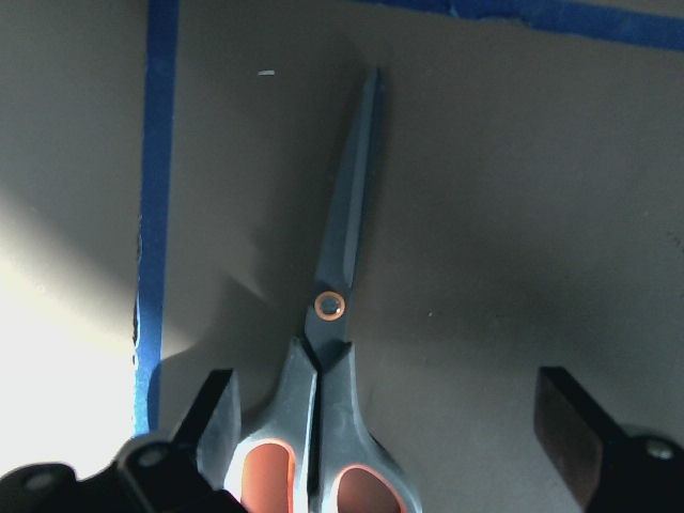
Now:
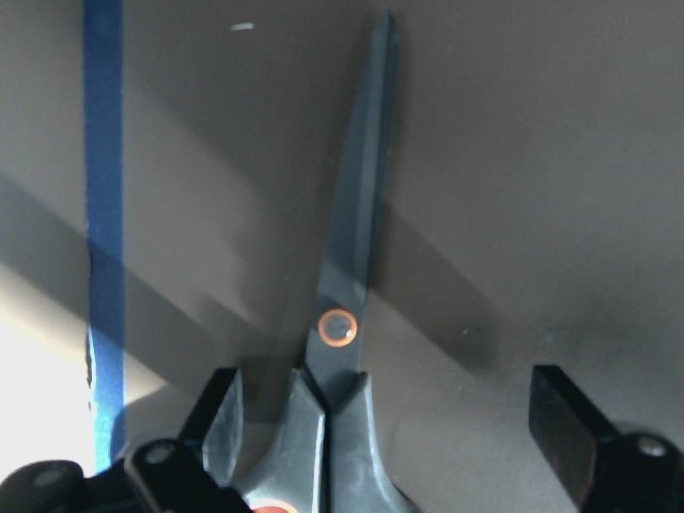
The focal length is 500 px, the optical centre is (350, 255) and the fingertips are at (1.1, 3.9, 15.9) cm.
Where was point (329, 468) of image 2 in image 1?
[319, 416]
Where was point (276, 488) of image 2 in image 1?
[276, 429]
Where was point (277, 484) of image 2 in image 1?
[278, 426]
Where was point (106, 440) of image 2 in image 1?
[145, 387]
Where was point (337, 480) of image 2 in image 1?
[324, 425]
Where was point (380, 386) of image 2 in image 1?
[362, 351]
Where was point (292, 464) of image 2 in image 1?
[290, 410]
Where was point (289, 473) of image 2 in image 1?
[287, 418]
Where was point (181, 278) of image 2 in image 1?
[210, 262]
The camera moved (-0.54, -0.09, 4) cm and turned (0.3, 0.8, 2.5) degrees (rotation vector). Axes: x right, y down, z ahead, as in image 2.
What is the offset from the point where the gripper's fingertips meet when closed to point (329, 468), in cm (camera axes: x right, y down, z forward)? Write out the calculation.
In image 1: (319, 416)
Lens distortion: small
Without the rotation = (319, 416) rotated by (-0.3, -0.8, -2.5) degrees = (319, 420)
Parallax in y = 420 - 468 = -48 px
Pixels from centre = 420 - 255 = 165 px
Depth = (focal length · move down - pixels from centre · move ahead) / parallax = (500 · (-0.09) - 165 · 4) / (-48) = (-45 - 660) / (-48) = -705 / (-48) = 14.7 cm
Right of the camera = (x - centre x) · depth / focal length = (329 - 350) · 14.7 / 500 = -0.6 cm
Down from the camera = (y - centre y) · depth / focal length = (468 - 255) · 14.7 / 500 = 6.3 cm
Offset = (right, down, depth) - fingertips = (-0.6, 6.3, 14.7) - (1.1, 3.9, 15.9) = (-1.7, 2.4, -1.2) cm
Between the fingers? no
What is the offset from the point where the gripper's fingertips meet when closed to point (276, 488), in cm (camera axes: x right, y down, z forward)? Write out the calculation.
In image 1: (276, 429)
Lens distortion: small
Without the rotation = (276, 429) rotated by (-0.3, -0.8, -2.5) degrees = (276, 436)
Parallax in y = 436 - 488 = -52 px
Pixels from centre = 436 - 255 = 181 px
Depth = (focal length · move down - pixels from centre · move ahead) / parallax = (500 · (-0.09) - 181 · 4) / (-52) = (-45 - 724) / (-52) = -769 / (-52) = 14.8 cm
Right of the camera = (x - centre x) · depth / focal length = (276 - 350) · 14.8 / 500 = -2.2 cm
Down from the camera = (y - centre y) · depth / focal length = (488 - 255) · 14.8 / 500 = 6.9 cm
Offset = (right, down, depth) - fingertips = (-2.2, 6.9, 14.8) - (1.1, 3.9, 15.9) = (-3.3, 3.0, -1.1) cm
Between the fingers? no
